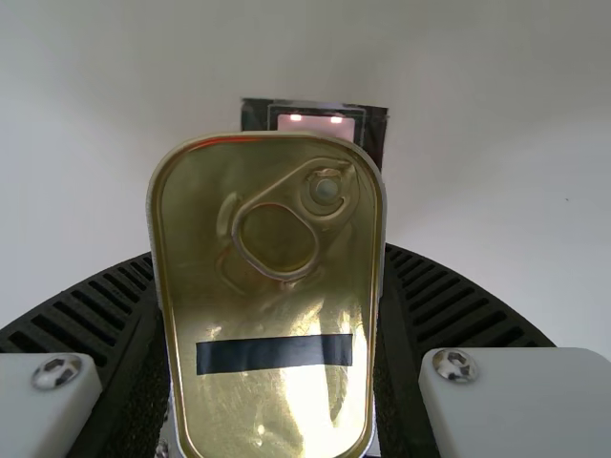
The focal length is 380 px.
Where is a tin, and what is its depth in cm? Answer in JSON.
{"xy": [272, 309], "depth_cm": 9.0}
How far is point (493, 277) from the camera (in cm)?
19.8
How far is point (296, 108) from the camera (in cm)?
17.7
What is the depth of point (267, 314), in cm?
9.0
